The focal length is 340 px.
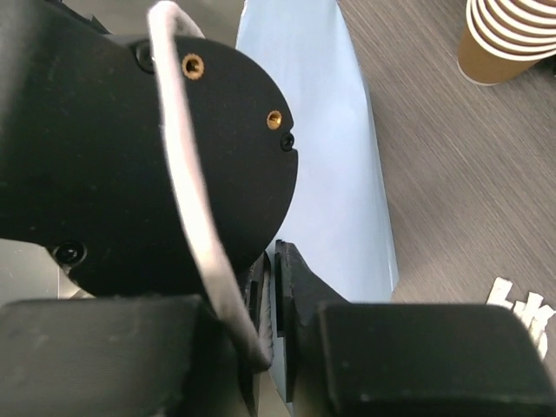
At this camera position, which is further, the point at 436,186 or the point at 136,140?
the point at 436,186

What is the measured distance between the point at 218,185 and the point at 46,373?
2.66 inches

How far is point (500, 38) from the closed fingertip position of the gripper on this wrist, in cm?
24.3

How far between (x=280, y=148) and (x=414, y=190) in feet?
0.967

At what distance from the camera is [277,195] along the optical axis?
10.7 centimetres

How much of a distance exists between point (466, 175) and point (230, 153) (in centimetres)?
32.8

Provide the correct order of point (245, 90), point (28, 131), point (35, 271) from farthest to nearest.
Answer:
1. point (35, 271)
2. point (245, 90)
3. point (28, 131)

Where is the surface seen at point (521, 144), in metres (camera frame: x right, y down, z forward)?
(0.242, -0.063, 0.336)

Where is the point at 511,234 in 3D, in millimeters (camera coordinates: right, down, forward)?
(232, 27, 336)

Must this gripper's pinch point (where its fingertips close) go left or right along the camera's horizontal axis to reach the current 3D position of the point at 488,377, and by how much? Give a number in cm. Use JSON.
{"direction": "right", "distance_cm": 2.1}

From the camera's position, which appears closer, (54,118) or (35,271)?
(54,118)

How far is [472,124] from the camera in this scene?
1.141ft

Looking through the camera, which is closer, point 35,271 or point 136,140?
point 136,140

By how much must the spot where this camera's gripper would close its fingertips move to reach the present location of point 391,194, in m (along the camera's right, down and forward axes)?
(0.123, -0.033, 0.217)

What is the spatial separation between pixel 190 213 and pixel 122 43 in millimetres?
40

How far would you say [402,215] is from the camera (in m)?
0.363

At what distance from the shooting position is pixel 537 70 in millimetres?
334

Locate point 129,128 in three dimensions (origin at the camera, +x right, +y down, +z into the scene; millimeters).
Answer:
(-34, -18, 78)

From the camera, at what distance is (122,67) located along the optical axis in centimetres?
7.3

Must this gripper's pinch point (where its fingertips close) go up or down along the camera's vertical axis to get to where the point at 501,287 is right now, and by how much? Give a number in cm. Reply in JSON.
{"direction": "down", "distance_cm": 6.1}

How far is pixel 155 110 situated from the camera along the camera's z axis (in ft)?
0.262

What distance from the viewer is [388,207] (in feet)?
1.200

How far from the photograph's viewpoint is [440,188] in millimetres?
354

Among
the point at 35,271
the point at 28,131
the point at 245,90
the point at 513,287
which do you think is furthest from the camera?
the point at 35,271

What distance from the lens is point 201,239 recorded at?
0.226ft

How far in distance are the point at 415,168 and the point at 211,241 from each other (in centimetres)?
33.5

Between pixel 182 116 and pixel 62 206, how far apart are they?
0.111 feet
